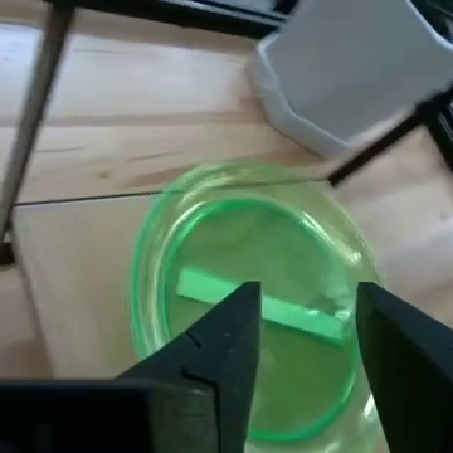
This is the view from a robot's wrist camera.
Query: How far back from the lens is the translucent green plate at <247, 224>?
Result: approx. 22.1 cm
Query: What lateral offset do the fingertips have to make up to be aligned with the translucent green plate at <247, 224>?
Result: 2.7 cm left
